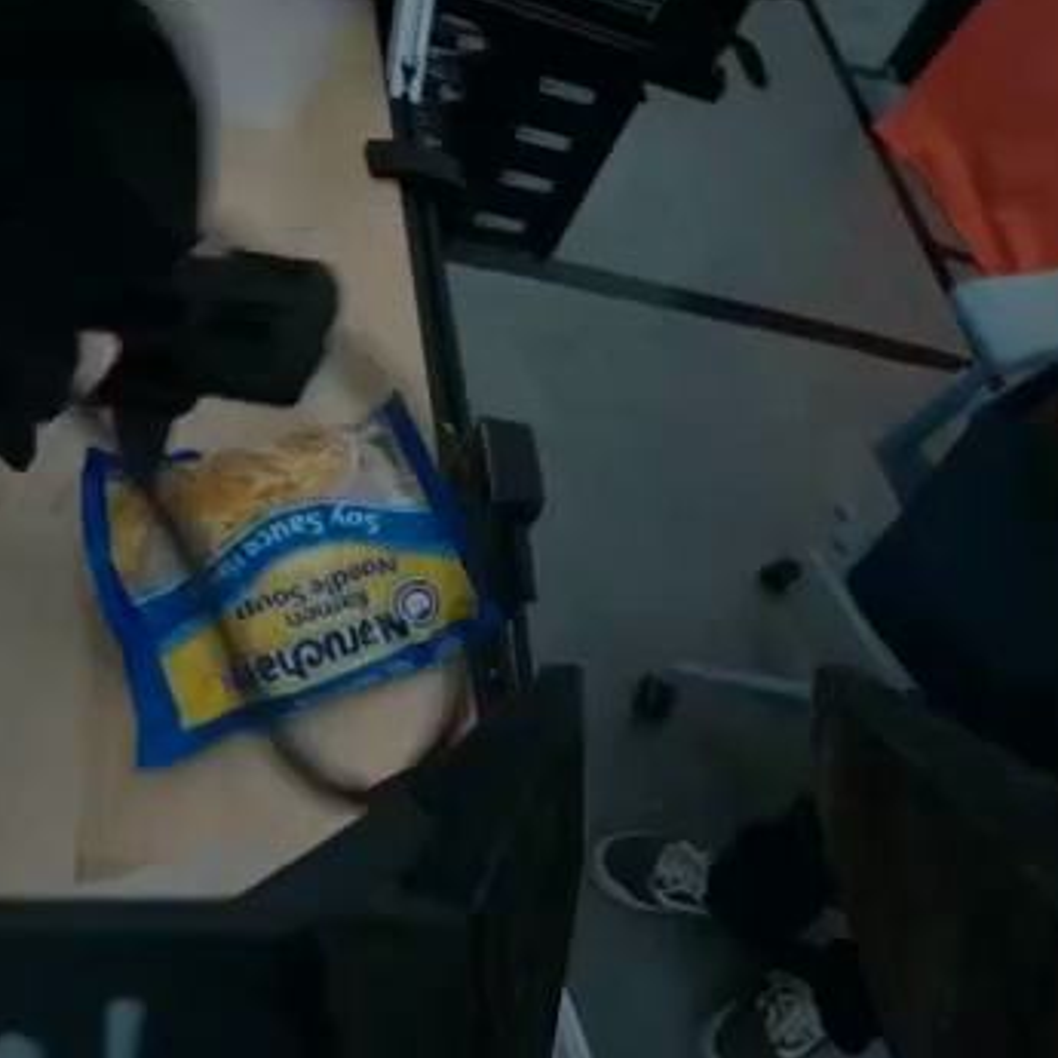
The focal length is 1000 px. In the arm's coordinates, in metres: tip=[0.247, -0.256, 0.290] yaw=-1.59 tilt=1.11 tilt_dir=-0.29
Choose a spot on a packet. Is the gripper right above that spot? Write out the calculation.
Packet: at (317, 513)
Going straight down, the gripper lands: below the image
Offset right in the image: about -0.018 m
Offset up in the image: about 0.212 m
Image right, in the arm's axes = (cos(yaw), sin(yaw)) = (cos(-1.59), sin(-1.59)) = (-0.019, -1.000)
Image up, in the arm's axes = (-sin(yaw), cos(yaw)) = (1.000, -0.019)
Move = offset right * image right + offset up * image up = -0.018 * (-0.019, -1.000) + 0.212 * (1.000, -0.019) = (0.212, 0.014) m
New position = tip + move = (0.247, -0.256) + (0.212, 0.014) = (0.459, -0.242) m
Length of the move = sqrt(0.212^2 + 0.014^2) = 0.212 m
Lined up (within 0.02 m)? 0.212 >= 0.02, so no
